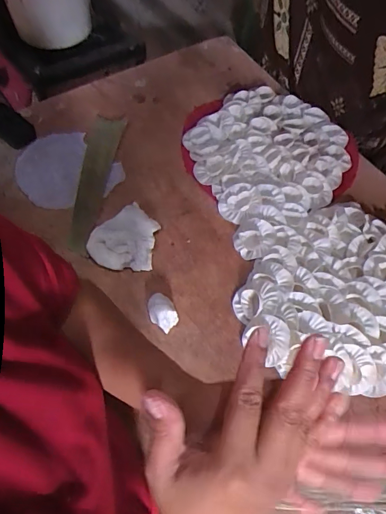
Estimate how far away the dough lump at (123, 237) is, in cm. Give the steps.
Edges: (87, 242), (155, 241)
True size ≈ 10.9 cm
Size in pixels = √((155 - 87)² + (242 - 241)²) = 68 px
Focal length ≈ 410 px
Distance = focal length × true size / size in pixels = 410 × 10.9 / 68 = 65.7 cm
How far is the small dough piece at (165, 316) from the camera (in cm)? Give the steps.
Edges: (148, 299), (176, 325)
True size ≈ 5.7 cm
Size in pixels = √((176 - 148)² + (325 - 299)²) = 38 px
Distance = focal length × true size / size in pixels = 410 × 5.7 / 38 = 61.5 cm
